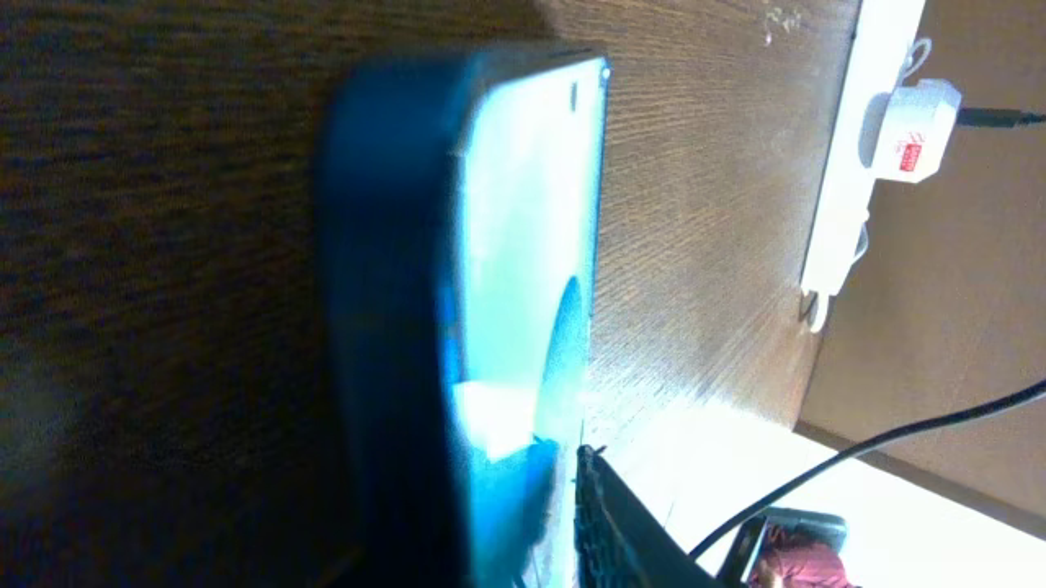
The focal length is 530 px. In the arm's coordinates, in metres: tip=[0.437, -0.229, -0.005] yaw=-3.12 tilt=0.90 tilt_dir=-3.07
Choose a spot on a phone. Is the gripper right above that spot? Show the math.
Phone: pixel (523, 245)
Spot straight below the gripper: (518, 482)
Error right in the picture ≈ -0.004 m
Error up in the picture ≈ 0.047 m
Picture right, in the arm's axes = (cos(yaw), sin(yaw)) = (cos(-3.12), sin(-3.12)) = (-1.000, -0.022)
Picture up, in the arm's axes = (-sin(yaw), cos(yaw)) = (0.022, -1.000)
Move = error right · picture right + error up · picture up = -0.004 · (-1.000, -0.022) + 0.047 · (0.022, -1.000) = (0.005, -0.047) m
New position = tip + move = (0.437, -0.229) + (0.005, -0.047) = (0.442, -0.276) m
Distance to move = √(0.005² + (-0.047)²) = 0.047 m
Lined up (within 0.02 m)? 0.047 ≥ 0.02, so no
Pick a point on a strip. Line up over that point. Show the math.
Strip: pixel (858, 147)
Spot straight below the gripper: (518, 482)
Error right in the picture ≈ 0.337 m
Error up in the picture ≈ 0.022 m
Picture right, in the arm's axes = (cos(yaw), sin(yaw)) = (cos(-3.12), sin(-3.12)) = (-1.000, -0.022)
Picture up, in the arm's axes = (-sin(yaw), cos(yaw)) = (0.022, -1.000)
Move = error right · picture right + error up · picture up = 0.337 · (-1.000, -0.022) + 0.022 · (0.022, -1.000) = (-0.337, -0.029) m
New position = tip + move = (0.437, -0.229) + (-0.337, -0.029) = (0.100, -0.258) m
Distance to move = √((-0.337)² + (-0.029)²) = 0.338 m
Lined up before moving (within 0.02 m)? 0.338 ≥ 0.02, so no
